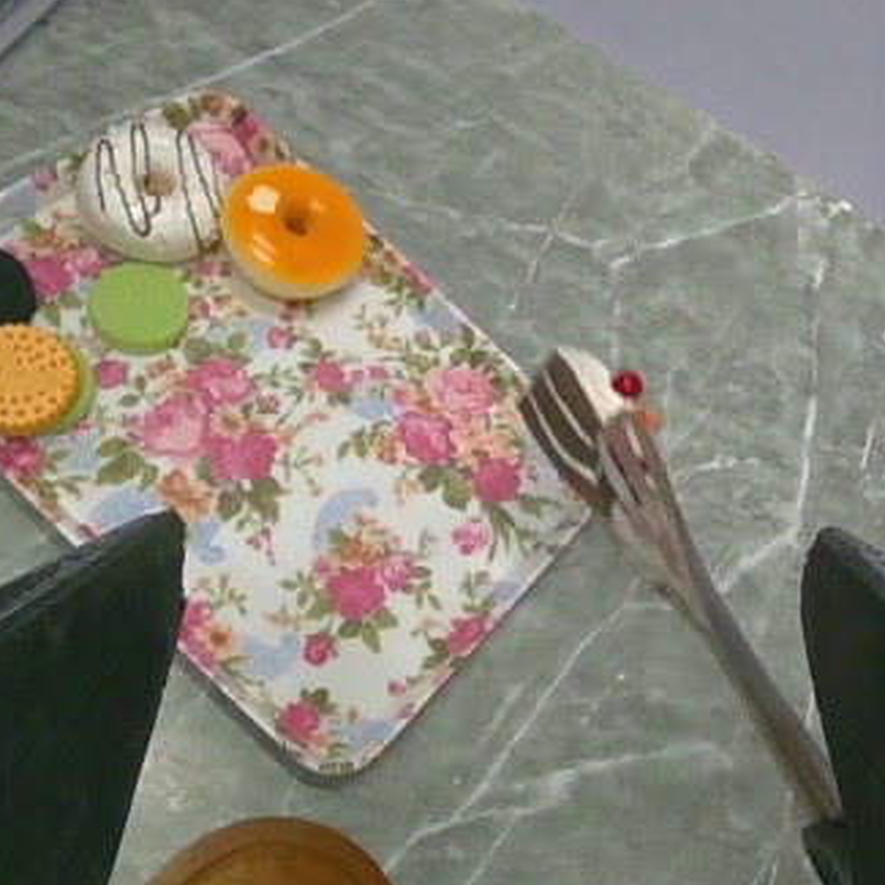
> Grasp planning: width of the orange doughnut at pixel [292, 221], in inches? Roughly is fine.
3 inches
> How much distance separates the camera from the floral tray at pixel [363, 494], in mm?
495 millimetres
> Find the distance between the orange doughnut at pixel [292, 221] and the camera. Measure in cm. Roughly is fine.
52 centimetres
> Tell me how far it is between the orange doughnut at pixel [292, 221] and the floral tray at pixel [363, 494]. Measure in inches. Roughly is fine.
5 inches
